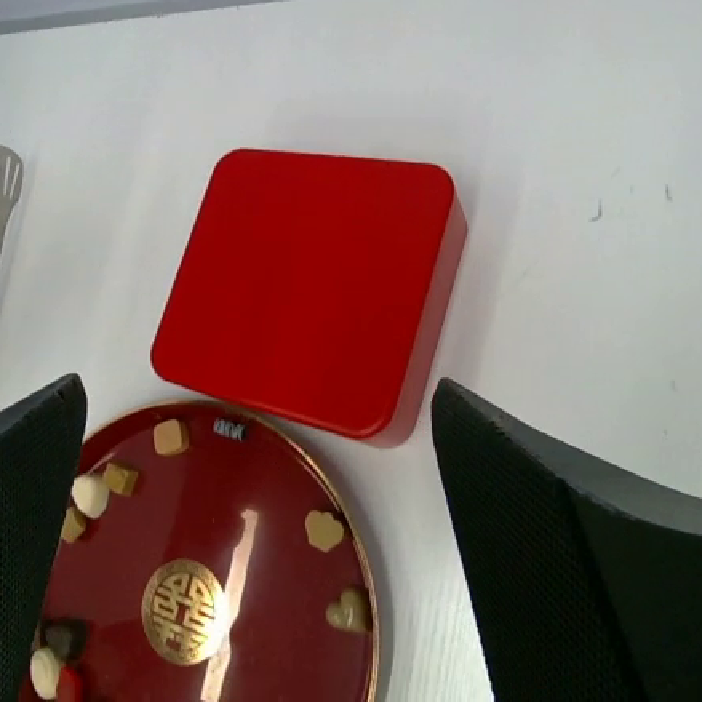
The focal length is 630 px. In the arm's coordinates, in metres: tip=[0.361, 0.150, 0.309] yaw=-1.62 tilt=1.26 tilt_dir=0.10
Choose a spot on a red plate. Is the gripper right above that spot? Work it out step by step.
Red plate: pixel (203, 590)
Spot straight below the gripper: (455, 489)
Gap right in the picture ≈ -0.182 m
Gap up in the picture ≈ -0.066 m
Picture right, in the arm's axes = (cos(yaw), sin(yaw)) = (cos(-1.62), sin(-1.62)) = (-0.049, -0.999)
Picture up, in the arm's axes = (-sin(yaw), cos(yaw)) = (0.999, -0.049)
Move = gap right · picture right + gap up · picture up = -0.182 · (-0.049, -0.999) + (-0.066) · (0.999, -0.049) = (-0.057, 0.185) m
Goal = tip + move = (0.361, 0.150) + (-0.057, 0.185) = (0.304, 0.335) m
Length of the move = √((-0.057)² + 0.185²) = 0.194 m
Lined up (within 0.02 m)? 0.194 ≥ 0.02, so no
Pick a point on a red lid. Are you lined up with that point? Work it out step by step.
Red lid: pixel (291, 319)
Spot straight below the gripper: (455, 489)
Gap right in the picture ≈ -0.084 m
Gap up in the picture ≈ 0.106 m
Picture right, in the arm's axes = (cos(yaw), sin(yaw)) = (cos(-1.62), sin(-1.62)) = (-0.049, -0.999)
Picture up, in the arm's axes = (-sin(yaw), cos(yaw)) = (0.999, -0.049)
Move = gap right · picture right + gap up · picture up = -0.084 · (-0.049, -0.999) + 0.106 · (0.999, -0.049) = (0.110, 0.079) m
Goal = tip + move = (0.361, 0.150) + (0.110, 0.079) = (0.471, 0.229) m
Length of the move = √(0.110² + 0.079²) = 0.135 m
Lined up (within 0.02 m)? 0.135 ≥ 0.02, so no
